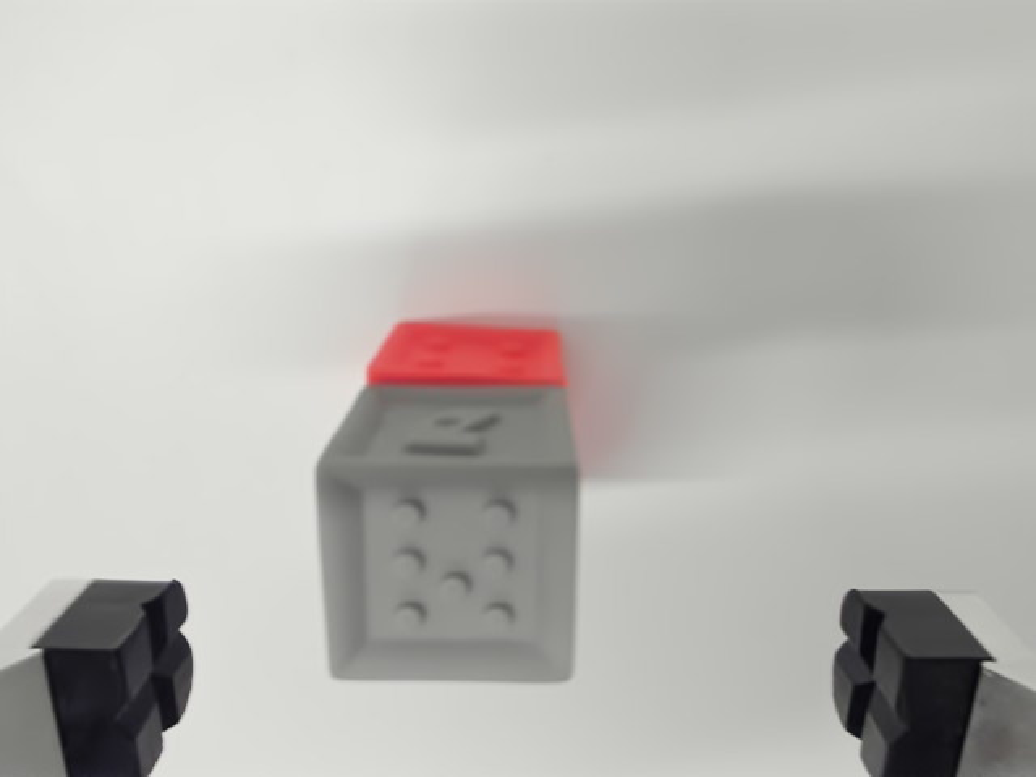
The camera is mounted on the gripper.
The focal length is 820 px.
need width of the grey cube located at [447, 486]
Answer: ~5.4 centimeters
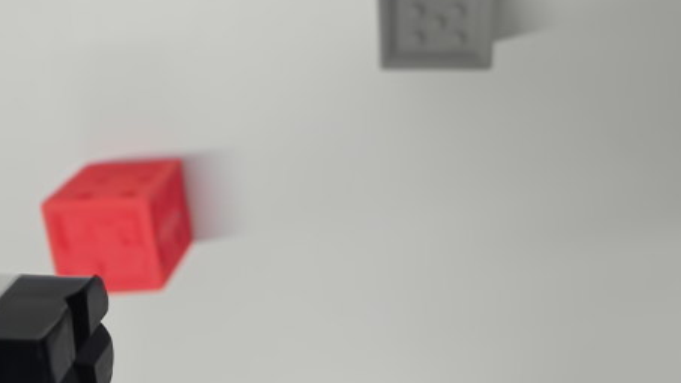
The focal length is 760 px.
need width of the red cube located at [119, 221]
Answer: ~7.3 centimeters
